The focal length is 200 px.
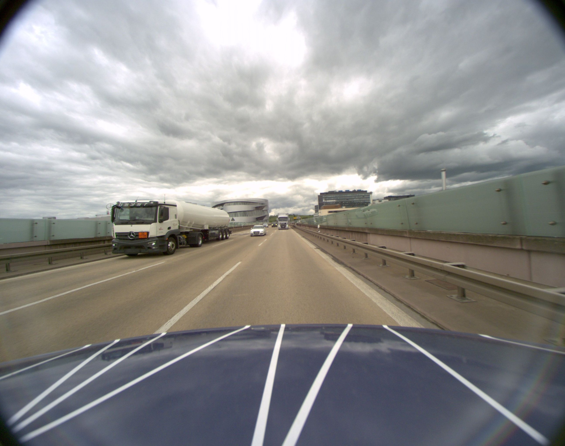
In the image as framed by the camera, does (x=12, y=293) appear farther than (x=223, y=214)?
No

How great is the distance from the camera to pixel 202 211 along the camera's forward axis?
15946 millimetres

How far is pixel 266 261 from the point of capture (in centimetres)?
888

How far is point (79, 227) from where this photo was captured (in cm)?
1081

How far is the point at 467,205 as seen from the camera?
164 inches

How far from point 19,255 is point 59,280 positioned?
399cm

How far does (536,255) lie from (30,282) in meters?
12.7

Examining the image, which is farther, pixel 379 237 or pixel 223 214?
pixel 223 214

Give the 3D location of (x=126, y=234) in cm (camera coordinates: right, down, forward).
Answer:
(-775, 47, 979)

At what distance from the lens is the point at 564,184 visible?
2734 mm

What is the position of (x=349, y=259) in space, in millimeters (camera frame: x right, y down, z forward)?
(2688, 1408, 8127)

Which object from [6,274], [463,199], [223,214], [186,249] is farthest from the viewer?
[223,214]

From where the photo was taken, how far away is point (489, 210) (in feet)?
12.2

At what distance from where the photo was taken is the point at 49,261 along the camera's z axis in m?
8.41

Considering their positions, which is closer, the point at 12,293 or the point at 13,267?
the point at 12,293

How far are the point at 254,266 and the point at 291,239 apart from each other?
1113cm

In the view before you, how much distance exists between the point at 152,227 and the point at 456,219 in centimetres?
1178

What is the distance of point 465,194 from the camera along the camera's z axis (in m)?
4.12

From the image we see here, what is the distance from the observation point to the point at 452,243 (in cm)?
450

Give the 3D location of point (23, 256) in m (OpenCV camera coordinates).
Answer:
(-11.16, 1.33, 8.51)

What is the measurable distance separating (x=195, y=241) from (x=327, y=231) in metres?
11.4

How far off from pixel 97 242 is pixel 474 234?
17.0 m

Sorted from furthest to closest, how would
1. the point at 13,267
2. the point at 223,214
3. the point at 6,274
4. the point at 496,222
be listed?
the point at 223,214 → the point at 13,267 → the point at 6,274 → the point at 496,222
